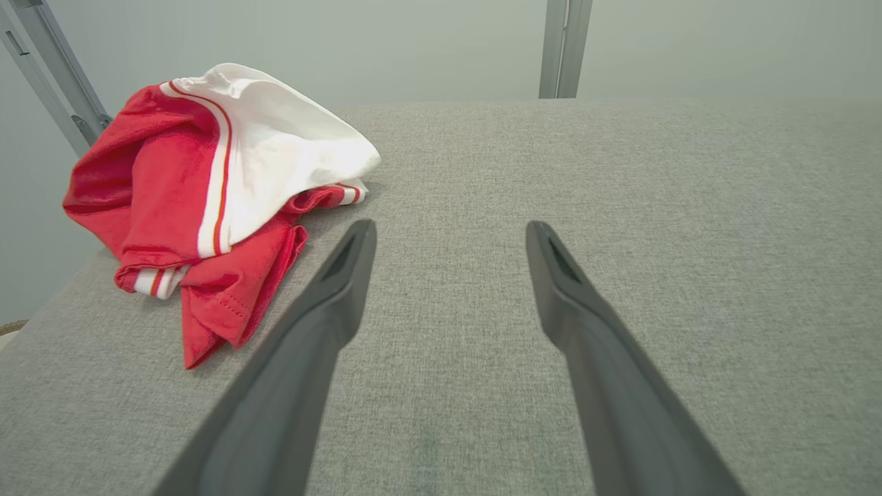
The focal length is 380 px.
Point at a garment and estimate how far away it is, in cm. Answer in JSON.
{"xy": [218, 156], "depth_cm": 26.5}
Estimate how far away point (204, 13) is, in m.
0.68
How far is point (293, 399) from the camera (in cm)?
6.2
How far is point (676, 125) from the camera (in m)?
0.34
